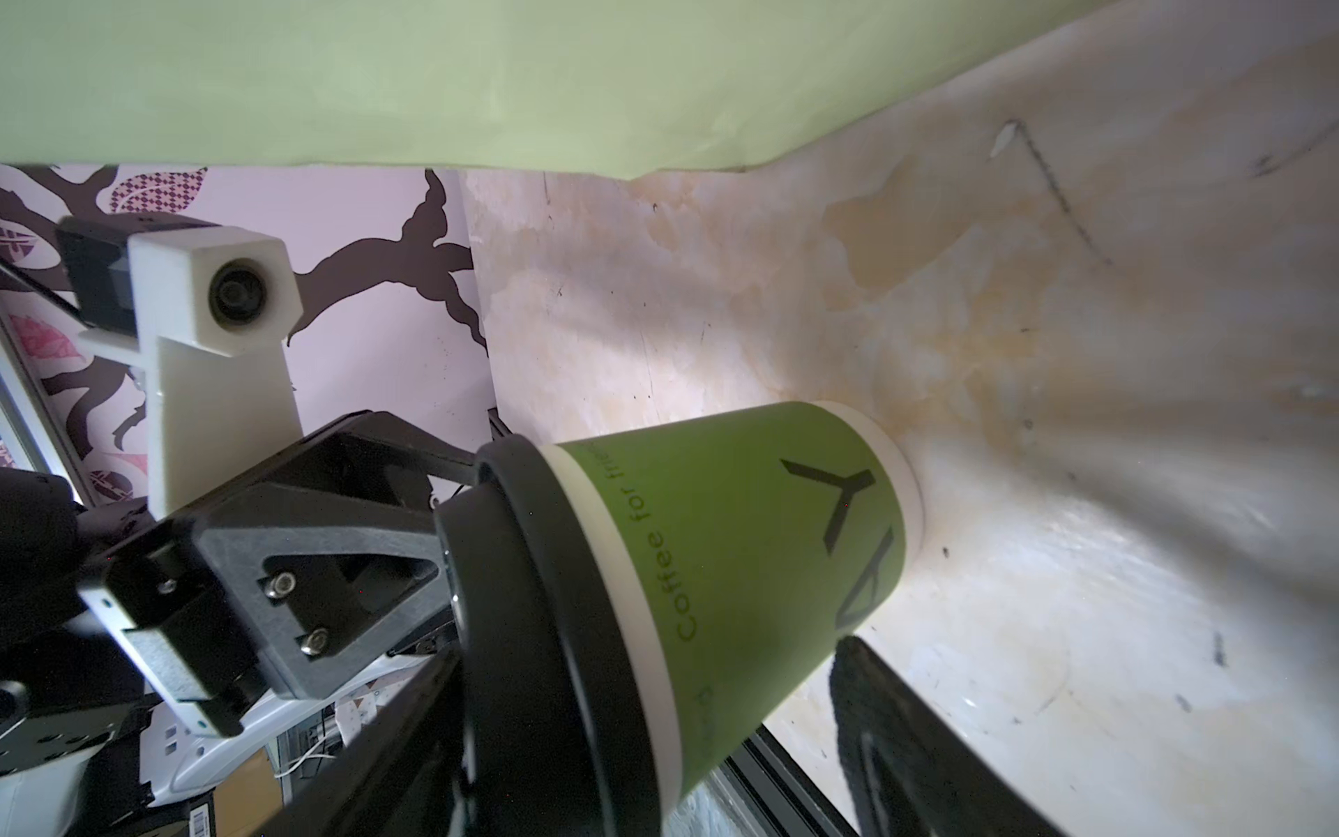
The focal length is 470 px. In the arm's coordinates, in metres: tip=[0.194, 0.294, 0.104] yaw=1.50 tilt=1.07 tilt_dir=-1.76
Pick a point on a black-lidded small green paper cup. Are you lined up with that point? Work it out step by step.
Black-lidded small green paper cup: pixel (741, 524)
Where the gripper would land, going straight down: (876, 545)
Offset right in the image ≈ -0.002 m
Offset up in the image ≈ 0.021 m
Image right, in the arm's axes = (cos(yaw), sin(yaw)) = (cos(1.50), sin(1.50)) = (0.071, 0.997)
Image up, in the arm's axes = (-sin(yaw), cos(yaw)) = (-0.997, 0.071)
Move = offset right * image right + offset up * image up = -0.002 * (0.071, 0.997) + 0.021 * (-0.997, 0.071) = (-0.021, -0.001) m
Target = tip + move = (0.194, 0.294) + (-0.021, -0.001) = (0.173, 0.293) m
Distance to move = sqrt((-0.021)^2 + (-0.001)^2) = 0.021 m
Lined up (within 0.02 m)? 0.021 >= 0.02, so no
